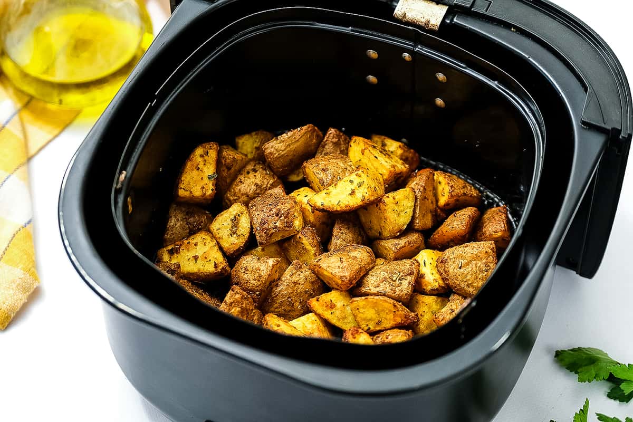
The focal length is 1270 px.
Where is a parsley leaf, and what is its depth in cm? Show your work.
Pixel: (586, 363)
Edge pixels: (554, 355), (618, 364)
Size in pixels = √((618 - 554)² + (364 - 355)²) = 65 px
Actual size ≈ 3.5 cm
Depth = focal length · actual size / size in pixels = 1270 · 3.5 / 65 = 68.4 cm
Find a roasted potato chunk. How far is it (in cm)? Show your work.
Pixel: (196, 257)
Edge pixels: (159, 249), (230, 268)
Size in pixels = √((230 - 159)² + (268 - 249)²) = 73 px
Actual size ≈ 3.8 cm
Depth = focal length · actual size / size in pixels = 1270 · 3.8 / 73 = 66.1 cm
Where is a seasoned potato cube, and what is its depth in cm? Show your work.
Pixel: (350, 192)
Edge pixels: (312, 206), (382, 181)
Size in pixels = √((382 - 312)² + (206 - 181)²) = 74 px
Actual size ≈ 3.8 cm
Depth = focal length · actual size / size in pixels = 1270 · 3.8 / 74 = 65.2 cm
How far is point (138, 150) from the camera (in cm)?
63.1
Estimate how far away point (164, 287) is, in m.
0.568
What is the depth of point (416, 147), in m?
0.729
